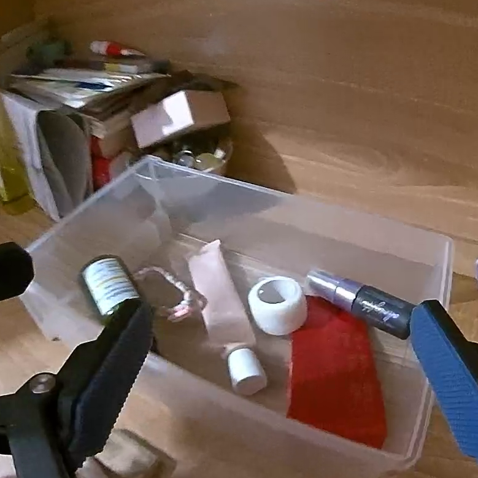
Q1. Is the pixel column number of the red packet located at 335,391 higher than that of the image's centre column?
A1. yes

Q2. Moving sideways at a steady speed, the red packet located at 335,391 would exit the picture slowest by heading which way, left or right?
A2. left

